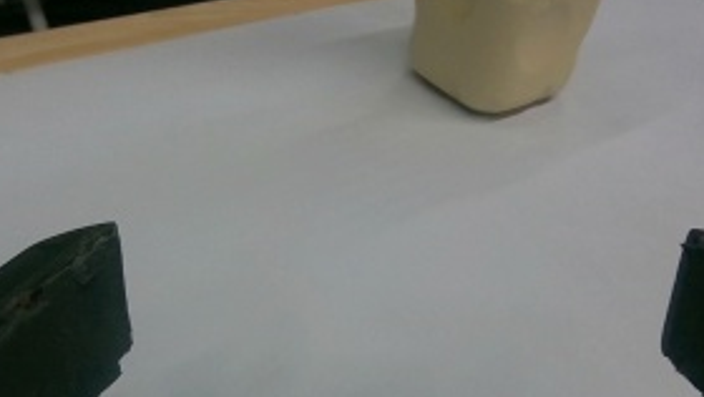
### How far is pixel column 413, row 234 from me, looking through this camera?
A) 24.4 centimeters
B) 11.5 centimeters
A

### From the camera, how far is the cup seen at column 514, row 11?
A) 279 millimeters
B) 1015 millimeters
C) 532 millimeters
A

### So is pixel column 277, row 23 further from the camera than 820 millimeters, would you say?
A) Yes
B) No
B

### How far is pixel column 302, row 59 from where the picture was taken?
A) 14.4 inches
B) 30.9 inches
A

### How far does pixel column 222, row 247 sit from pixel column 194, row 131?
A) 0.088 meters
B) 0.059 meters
A

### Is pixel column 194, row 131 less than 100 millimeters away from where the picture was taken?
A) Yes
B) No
B

